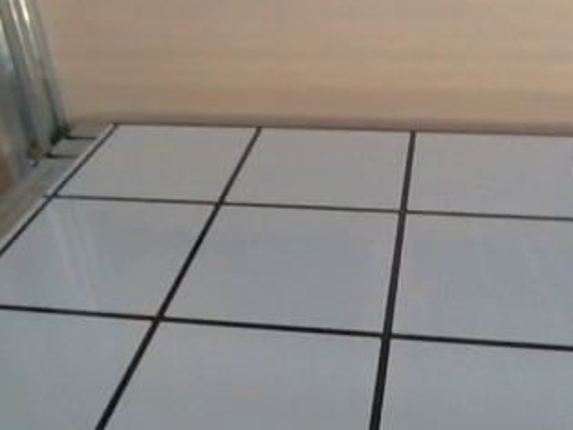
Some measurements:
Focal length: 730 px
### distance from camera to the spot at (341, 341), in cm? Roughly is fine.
Somewhere near 29 centimetres.

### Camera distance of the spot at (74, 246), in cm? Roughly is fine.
It's roughly 37 centimetres from the lens.

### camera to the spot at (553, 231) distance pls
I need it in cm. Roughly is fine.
Its depth is about 35 centimetres.

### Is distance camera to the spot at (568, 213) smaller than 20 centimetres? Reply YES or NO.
NO

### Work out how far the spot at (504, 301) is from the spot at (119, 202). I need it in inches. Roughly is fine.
Close to 9 inches.

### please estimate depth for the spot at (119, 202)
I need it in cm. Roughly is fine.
I'd say 41 centimetres.

